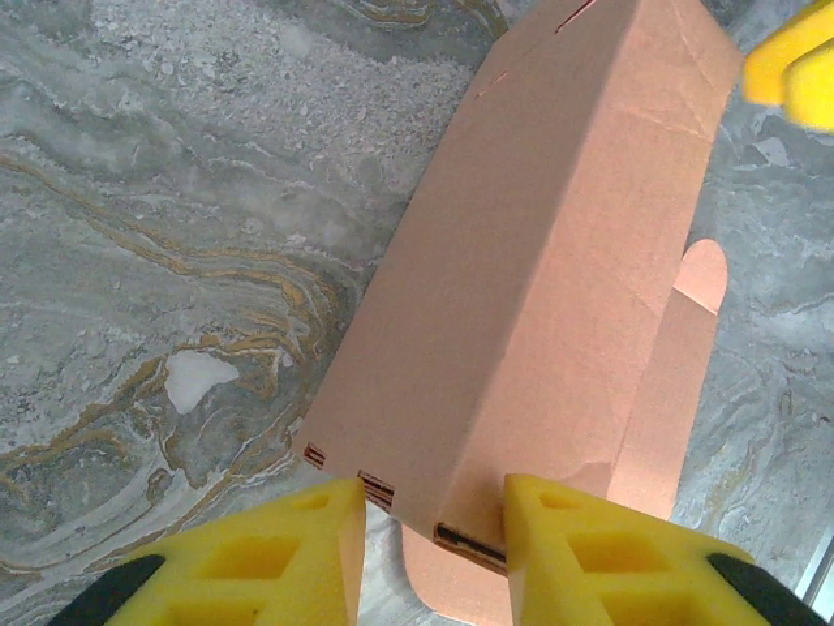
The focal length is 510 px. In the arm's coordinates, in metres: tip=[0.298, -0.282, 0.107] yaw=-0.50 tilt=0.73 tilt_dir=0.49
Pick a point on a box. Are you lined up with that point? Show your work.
Box: at (547, 287)
Going straight down, the gripper lands at: (430, 506)
Error right in the image ≈ 0.022 m
Error up in the image ≈ 0.041 m
Image right, in the arm's axes = (cos(yaw), sin(yaw)) = (cos(-0.50), sin(-0.50)) = (0.878, -0.479)
Image up, in the arm's axes = (-sin(yaw), cos(yaw)) = (0.479, 0.878)
Move = error right × image right + error up × image up = 0.022 × (0.878, -0.479) + 0.041 × (0.479, 0.878) = (0.039, 0.025) m
New position = tip + move = (0.298, -0.282) + (0.039, 0.025) = (0.337, -0.257) m
Length of the move = √(0.039² + 0.025²) = 0.046 m
Lined up (within 0.02 m)? 0.046 ≥ 0.02, so no
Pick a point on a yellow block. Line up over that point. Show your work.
Yellow block: at (795, 65)
Going straight down, the gripper lands at: (430, 506)
Error right in the image ≈ 0.095 m
Error up in the image ≈ 0.103 m
Image right, in the arm's axes = (cos(yaw), sin(yaw)) = (cos(-0.50), sin(-0.50)) = (0.878, -0.479)
Image up, in the arm's axes = (-sin(yaw), cos(yaw)) = (0.479, 0.878)
Move = error right × image right + error up × image up = 0.095 × (0.878, -0.479) + 0.103 × (0.479, 0.878) = (0.133, 0.045) m
New position = tip + move = (0.298, -0.282) + (0.133, 0.045) = (0.431, -0.237) m
Length of the move = √(0.133² + 0.045²) = 0.140 m
Already lined up (within 0.02 m)? 0.140 ≥ 0.02, so no
